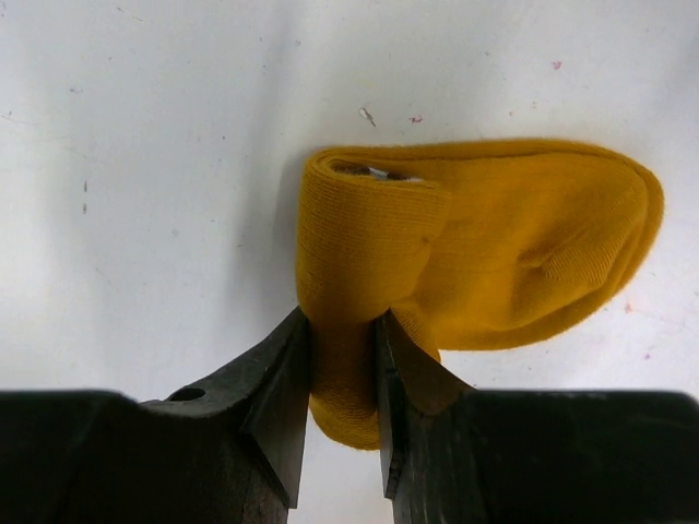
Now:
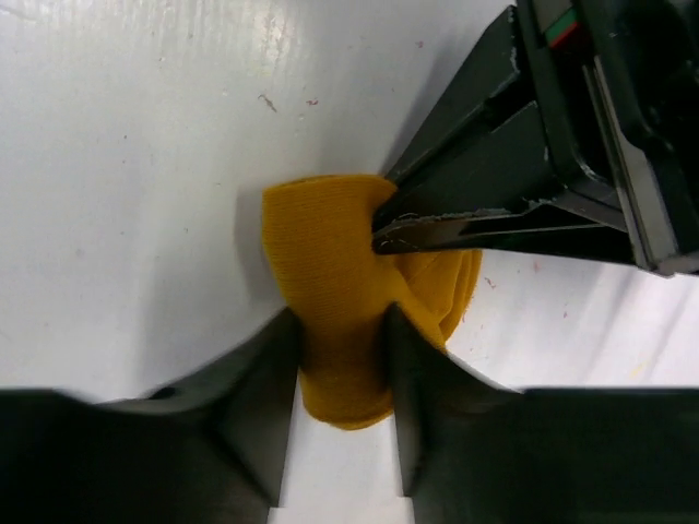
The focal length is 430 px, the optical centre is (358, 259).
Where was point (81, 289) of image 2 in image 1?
[174, 261]
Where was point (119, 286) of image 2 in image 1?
[205, 263]
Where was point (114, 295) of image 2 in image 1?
[200, 269]
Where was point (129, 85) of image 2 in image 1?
[232, 89]
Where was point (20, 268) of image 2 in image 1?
[126, 237]
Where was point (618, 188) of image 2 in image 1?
moved
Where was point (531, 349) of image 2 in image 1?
[595, 380]
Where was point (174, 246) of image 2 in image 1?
[256, 237]
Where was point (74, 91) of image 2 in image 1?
[181, 91]
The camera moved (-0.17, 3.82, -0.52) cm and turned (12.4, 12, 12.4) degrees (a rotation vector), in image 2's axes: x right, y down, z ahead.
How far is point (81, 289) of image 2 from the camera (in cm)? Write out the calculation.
In image 1: (174, 261)
Lens distortion: small
Without the rotation = (174, 261) rotated by (-12.4, -12, -12.4) degrees = (62, 419)
Disparity in y = 419 - 289 = 130 px
Pixels from centre = 419 - 259 = 160 px
Depth = (focal length × move down - pixels from centre × move ahead) / disparity = (430 × 3.82 - 160 × (-0.52)) / 130 = (1642.6 - (-83.2)) / 130 = 1725.8 / 130 = 13.3 cm
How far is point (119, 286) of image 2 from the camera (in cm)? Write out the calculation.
In image 1: (205, 263)
Lens distortion: small
Without the rotation = (205, 263) rotated by (-12.4, -12, -12.4) degrees = (102, 412)
Disparity in y = 412 - 286 = 126 px
Pixels from centre = 412 - 259 = 153 px
Depth = (focal length × move down - pixels from centre × move ahead) / disparity = (430 × 3.82 - 153 × (-0.52)) / 126 = (1642.6 - (-79.56)) / 126 = 1722.16 / 126 = 13.7 cm
